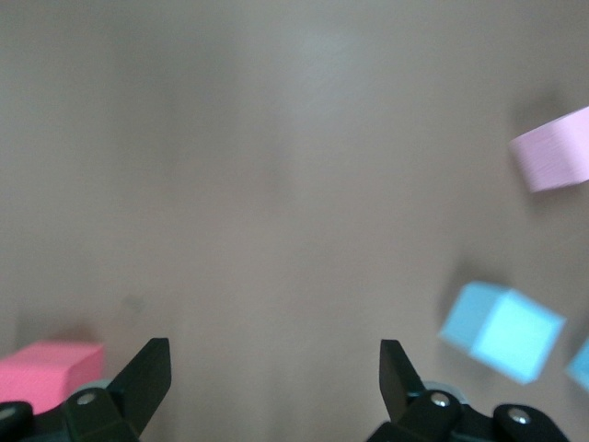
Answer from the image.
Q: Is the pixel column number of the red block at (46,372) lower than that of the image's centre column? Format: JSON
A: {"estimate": "yes"}
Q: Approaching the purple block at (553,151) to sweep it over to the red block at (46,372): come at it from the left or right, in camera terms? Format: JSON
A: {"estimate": "right"}
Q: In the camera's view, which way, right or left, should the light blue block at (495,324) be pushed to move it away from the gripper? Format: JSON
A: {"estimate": "right"}
